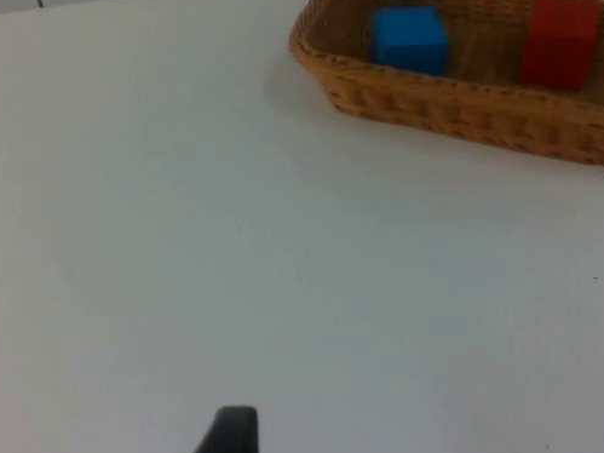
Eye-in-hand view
Looking at this photo, what's the depth of the basket near (469, 108), in millimetres? Roughly is fine. Digits only.
546

What's the z-distance of the spot at pixel (454, 218) from the camera, in millimetres? Roughly is fine. Digits only.
530

Camera-wise, the spot at pixel (173, 368) or the spot at pixel (383, 181), which is closer?
spot at pixel (173, 368)

distance camera the spot at pixel (161, 416)
[millimetres] Roughly is fine. Digits only.
430

ok so the spot at pixel (354, 239) and the spot at pixel (249, 370), which one is further away from the camera in this shot
spot at pixel (354, 239)

How far is the spot at pixel (524, 158) from where the picture was taken, in millimetres? Roughly is fine. Digits only.
570

